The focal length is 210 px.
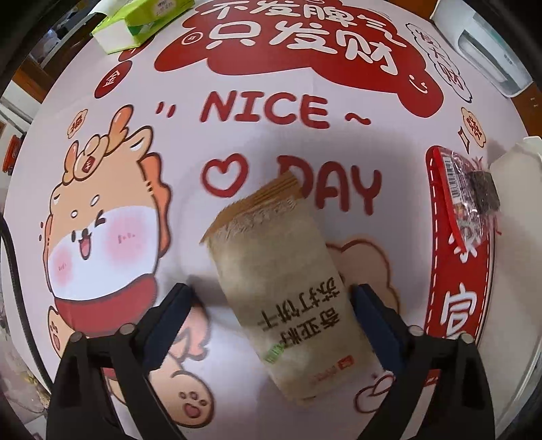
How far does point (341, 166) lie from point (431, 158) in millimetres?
87

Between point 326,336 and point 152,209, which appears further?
point 152,209

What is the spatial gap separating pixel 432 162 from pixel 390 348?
14.5 cm

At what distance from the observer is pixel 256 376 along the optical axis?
4.20 inches

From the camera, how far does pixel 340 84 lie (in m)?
0.13

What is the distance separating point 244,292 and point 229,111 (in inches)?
4.71

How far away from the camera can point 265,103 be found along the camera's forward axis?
13.0cm

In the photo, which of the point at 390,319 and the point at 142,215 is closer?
the point at 390,319

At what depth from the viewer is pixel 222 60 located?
13.8 centimetres

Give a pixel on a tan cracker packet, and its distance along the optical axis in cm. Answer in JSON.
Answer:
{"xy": [288, 284], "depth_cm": 10.0}

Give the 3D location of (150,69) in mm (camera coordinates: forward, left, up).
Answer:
(140, 123, 166)

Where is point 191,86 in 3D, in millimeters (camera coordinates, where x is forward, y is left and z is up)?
(134, 64, 118)

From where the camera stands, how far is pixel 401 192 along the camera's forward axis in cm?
12.0

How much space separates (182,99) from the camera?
132 mm

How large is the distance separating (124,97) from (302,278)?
225 mm

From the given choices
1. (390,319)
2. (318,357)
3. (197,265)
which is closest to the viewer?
(390,319)

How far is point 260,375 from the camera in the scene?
4.21 inches

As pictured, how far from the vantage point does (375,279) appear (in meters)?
0.11
